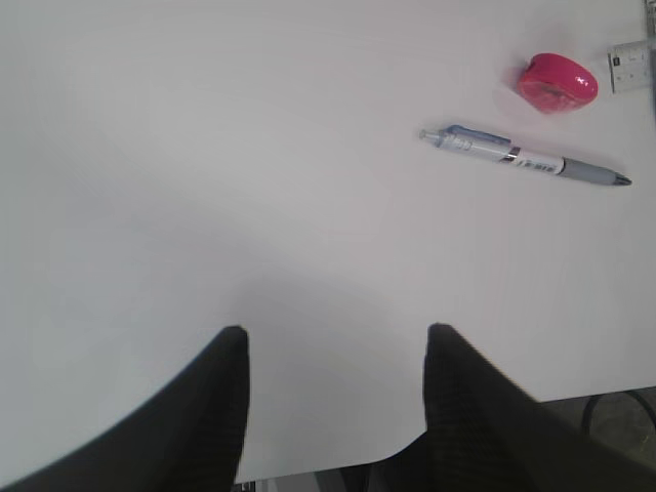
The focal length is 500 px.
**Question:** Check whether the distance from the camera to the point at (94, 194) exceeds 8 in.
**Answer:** Yes

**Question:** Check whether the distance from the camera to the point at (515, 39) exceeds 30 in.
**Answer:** No

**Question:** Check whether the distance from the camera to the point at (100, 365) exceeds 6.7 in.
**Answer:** Yes

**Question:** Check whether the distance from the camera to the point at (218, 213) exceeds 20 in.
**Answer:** No

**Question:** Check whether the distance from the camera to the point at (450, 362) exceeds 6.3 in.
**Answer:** No

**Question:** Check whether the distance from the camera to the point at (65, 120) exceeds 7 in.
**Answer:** Yes

